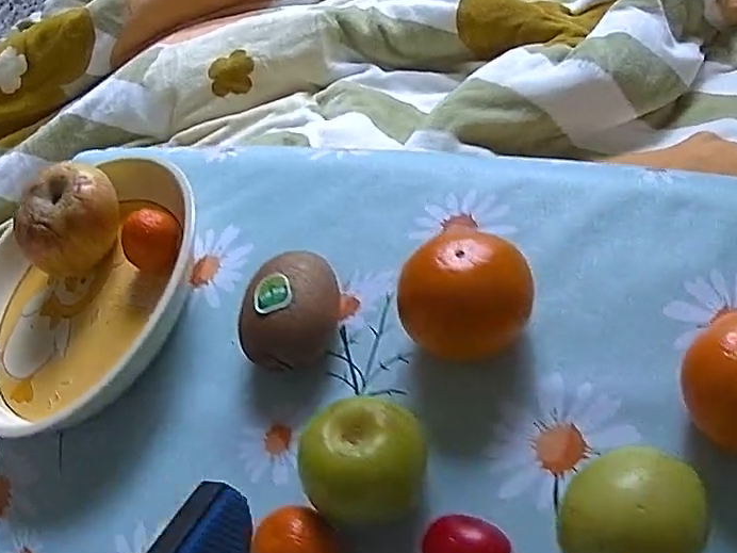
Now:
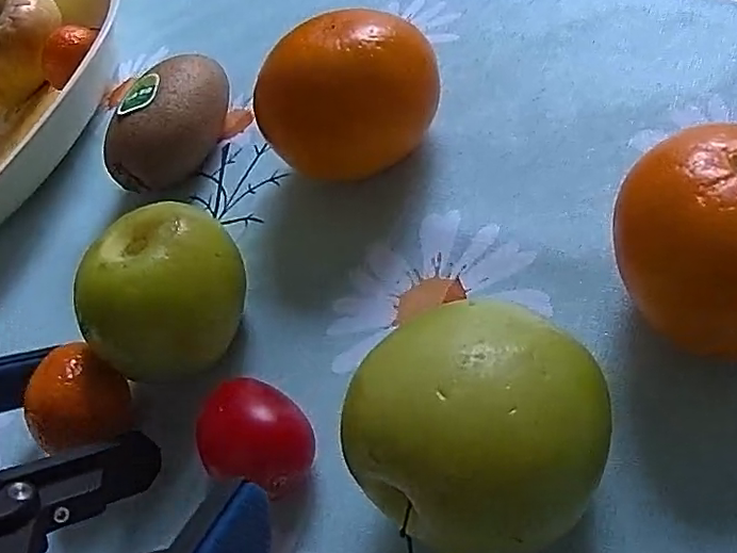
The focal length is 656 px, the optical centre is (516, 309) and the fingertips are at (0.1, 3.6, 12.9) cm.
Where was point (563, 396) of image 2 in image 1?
[697, 496]
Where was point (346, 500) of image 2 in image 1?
out of view
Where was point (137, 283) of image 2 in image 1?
[375, 464]
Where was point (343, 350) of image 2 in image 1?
[503, 482]
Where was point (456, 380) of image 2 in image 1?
[646, 499]
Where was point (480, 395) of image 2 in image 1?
[662, 505]
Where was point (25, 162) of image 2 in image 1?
[147, 346]
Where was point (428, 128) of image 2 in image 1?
[529, 317]
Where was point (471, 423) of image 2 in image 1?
[656, 520]
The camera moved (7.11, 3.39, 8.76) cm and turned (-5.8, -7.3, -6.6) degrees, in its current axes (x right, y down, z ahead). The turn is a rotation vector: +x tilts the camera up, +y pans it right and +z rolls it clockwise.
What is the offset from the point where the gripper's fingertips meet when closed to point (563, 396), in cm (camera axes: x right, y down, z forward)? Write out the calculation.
Match in image 1: (697, 496)
Lens distortion: small
Without the rotation = (697, 496) rotated by (5.8, 7.3, 6.6) degrees = (765, 457)
Parallax in x = 765 - 563 = 202 px
Pixels from centre = 765 - 516 = 249 px
Depth = (focal length * move right - pixels from centre * move ahead) / parallax = (656 * 7.11 - 249 * 8.76) / 202 = (4664.16 - 2181.24) / 202 = 2482.92 / 202 = 12.3 cm
Right of the camera = (x - centre x) * depth / focal length = (563 - 516) * 12.3 / 656 = 0.9 cm
Down from the camera = (y - centre y) * depth / focal length = (396 - 309) * 12.3 / 656 = 1.6 cm
From the fingertips = (right, down, depth) - fingertips = (0.9, 1.6, 12.3) - (0.1, 3.6, 12.9) = (0.8, -2.0, -0.6) cm
Between the fingers? no
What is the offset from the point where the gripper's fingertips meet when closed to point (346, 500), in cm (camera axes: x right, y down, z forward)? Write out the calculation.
Match in image 1: out of view, so can't triangulate
Estimated depth ≈ 15.9 cm
Right of the camera ≈ -4.3 cm
Down from the camera ≈ 4.9 cm
From the fingertips = (right, down, depth) - fingertips = (-4.3, 4.9, 15.9) - (0.1, 3.6, 12.9) = (-4.4, 1.3, 3.0) cm
Between the fingers? no
